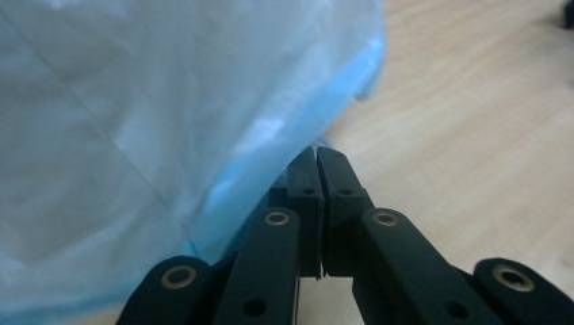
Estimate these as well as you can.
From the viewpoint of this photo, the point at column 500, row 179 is 158 mm away.
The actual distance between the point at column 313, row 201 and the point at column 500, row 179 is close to 135 mm.
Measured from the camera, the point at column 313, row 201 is 77 mm away.
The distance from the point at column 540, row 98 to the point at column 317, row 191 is 202 mm.
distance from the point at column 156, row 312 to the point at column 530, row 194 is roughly 183 mm
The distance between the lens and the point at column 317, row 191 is 80 mm.
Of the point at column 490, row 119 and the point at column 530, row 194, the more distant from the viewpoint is the point at column 490, row 119.
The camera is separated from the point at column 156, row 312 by 46 mm.
